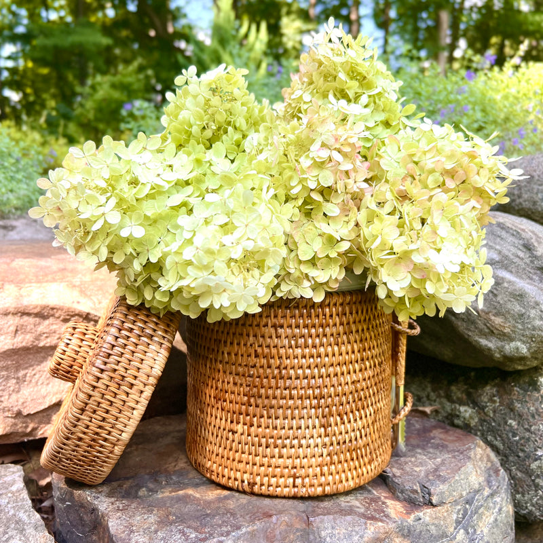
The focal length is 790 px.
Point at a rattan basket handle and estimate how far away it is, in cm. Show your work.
Position in the image: (72, 351)
Opposite edges: (58, 378), (87, 324)
Size in pixels = √((87 - 58)² + (378 - 324)²) = 61 px
Real size ≈ 6.5 cm
Distance = focal length × real size / size in pixels = 790 × 6.5 / 61 = 84.2 cm
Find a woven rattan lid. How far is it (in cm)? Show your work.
Position in the image: (105, 387)
Opposite edges: (67, 476), (140, 306)
Size in pixels = √((140 - 67)² + (476 - 306)²) = 185 px
Real size ≈ 17.6 cm
Distance = focal length × real size / size in pixels = 790 × 17.6 / 185 = 75.2 cm
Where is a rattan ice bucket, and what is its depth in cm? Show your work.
Position in the image: (292, 396)
Opposite edges: (186, 445), (396, 343)
Size in pixels = √((396 - 186)² + (445 - 343)²) = 233 px
Real size ≈ 23.1 cm
Distance = focal length × real size / size in pixels = 790 × 23.1 / 233 = 78.3 cm
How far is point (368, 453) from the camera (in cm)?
81.8
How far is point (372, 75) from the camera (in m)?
0.799
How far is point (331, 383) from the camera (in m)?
0.782
